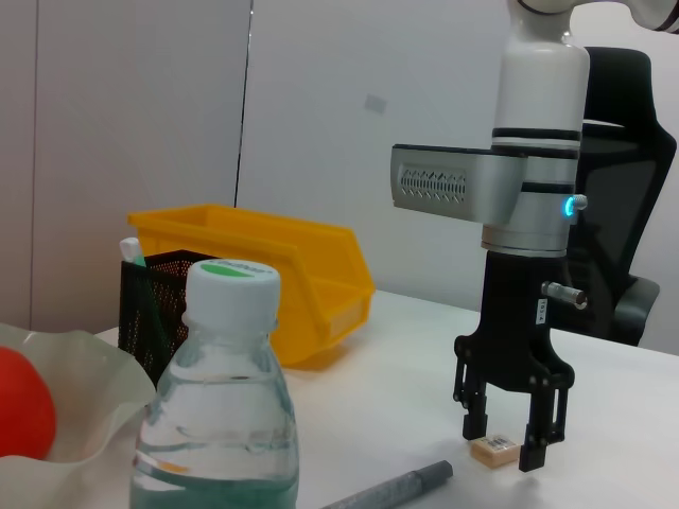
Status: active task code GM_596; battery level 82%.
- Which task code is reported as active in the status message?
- The active task code is GM_596.
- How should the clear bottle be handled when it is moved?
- It should be kept upright and gripped gently around its body so that it is neither crushed nor tipped over.
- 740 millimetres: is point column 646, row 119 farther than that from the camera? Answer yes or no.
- Yes.
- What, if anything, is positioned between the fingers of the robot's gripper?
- A small tan block.
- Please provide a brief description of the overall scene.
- A white and black robot arm reaches down to a white table, with its fingers around a small tan block. Also on the table are a clear bottle with a white cap, a dark grey cylindrical object, a yellow bin, a black mesh holder and a pale bowl containing a red object. A black chair stands behind the arm.
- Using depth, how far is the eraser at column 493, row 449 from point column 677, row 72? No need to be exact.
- 1502 millimetres.
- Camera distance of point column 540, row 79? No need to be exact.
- 389 millimetres.
